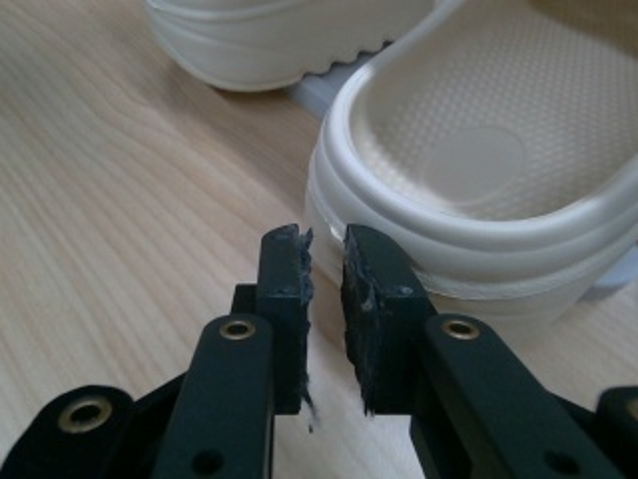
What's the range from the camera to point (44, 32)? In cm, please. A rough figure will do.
About 25 cm from the camera.

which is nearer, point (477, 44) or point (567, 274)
That's point (567, 274).

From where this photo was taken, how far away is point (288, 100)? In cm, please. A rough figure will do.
The camera is 21 cm from point (288, 100).

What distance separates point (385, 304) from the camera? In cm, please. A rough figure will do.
About 7 cm.

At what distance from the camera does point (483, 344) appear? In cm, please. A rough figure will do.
7 cm, roughly.

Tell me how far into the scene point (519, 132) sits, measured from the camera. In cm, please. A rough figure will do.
Approximately 13 cm.

